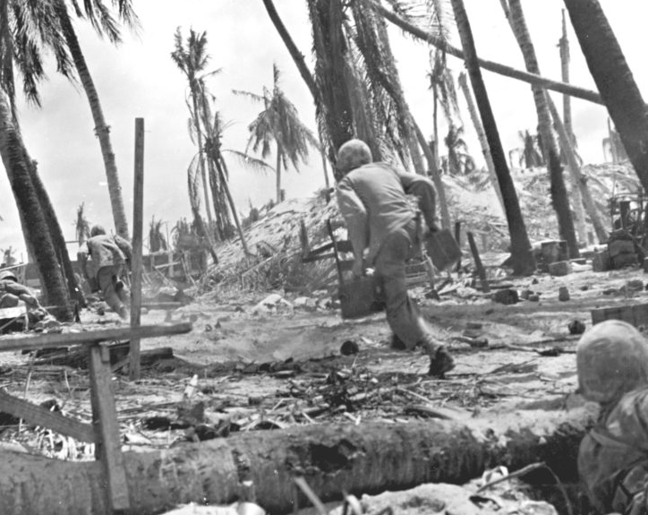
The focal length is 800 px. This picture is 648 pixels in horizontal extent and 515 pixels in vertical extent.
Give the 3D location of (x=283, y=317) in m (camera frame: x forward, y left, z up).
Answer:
(12.86, 0.66, -0.97)

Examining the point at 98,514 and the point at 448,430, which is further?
the point at 448,430

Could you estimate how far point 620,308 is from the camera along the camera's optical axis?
7228 mm

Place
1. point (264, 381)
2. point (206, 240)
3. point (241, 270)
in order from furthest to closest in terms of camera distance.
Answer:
point (206, 240) → point (241, 270) → point (264, 381)

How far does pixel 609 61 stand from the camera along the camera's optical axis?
744cm

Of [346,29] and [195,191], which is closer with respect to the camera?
[346,29]

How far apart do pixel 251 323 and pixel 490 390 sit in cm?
675

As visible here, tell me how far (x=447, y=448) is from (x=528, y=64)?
1539 centimetres

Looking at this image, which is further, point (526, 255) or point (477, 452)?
point (526, 255)

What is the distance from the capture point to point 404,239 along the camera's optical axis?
257 inches

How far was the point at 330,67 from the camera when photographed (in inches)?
555

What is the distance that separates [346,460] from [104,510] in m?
1.04

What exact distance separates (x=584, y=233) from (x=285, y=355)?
19.5 metres

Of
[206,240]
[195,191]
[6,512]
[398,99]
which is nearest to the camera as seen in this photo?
[6,512]

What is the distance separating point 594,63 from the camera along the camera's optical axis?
7.50 metres

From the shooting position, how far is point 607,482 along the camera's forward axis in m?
3.10

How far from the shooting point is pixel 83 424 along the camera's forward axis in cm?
314

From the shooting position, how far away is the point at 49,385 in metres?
6.00

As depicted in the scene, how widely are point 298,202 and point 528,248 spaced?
14.6 meters

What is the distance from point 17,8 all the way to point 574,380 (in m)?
15.9

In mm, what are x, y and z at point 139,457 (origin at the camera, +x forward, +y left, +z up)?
(3216, 757, -817)

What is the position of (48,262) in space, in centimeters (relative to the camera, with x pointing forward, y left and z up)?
(1219, 424, -8)

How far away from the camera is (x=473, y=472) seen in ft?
11.9
